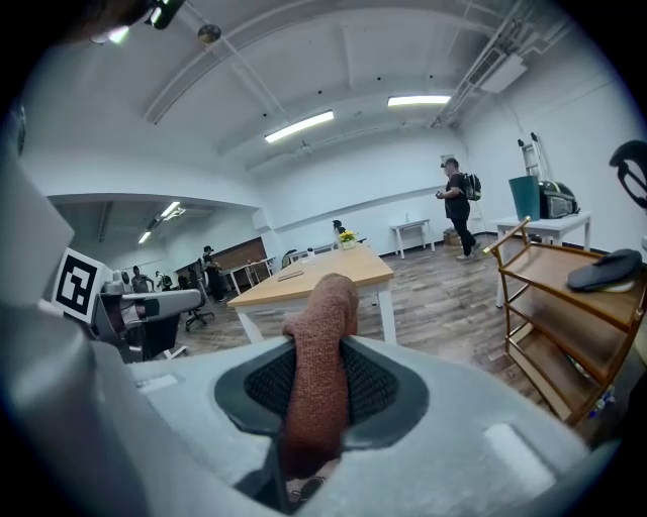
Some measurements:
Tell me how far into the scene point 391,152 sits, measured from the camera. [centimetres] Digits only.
303.3
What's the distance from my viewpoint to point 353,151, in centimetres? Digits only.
317.0
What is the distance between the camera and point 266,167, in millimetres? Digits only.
3390
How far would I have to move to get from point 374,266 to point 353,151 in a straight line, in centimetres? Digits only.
364.4
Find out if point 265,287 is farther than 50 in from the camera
no
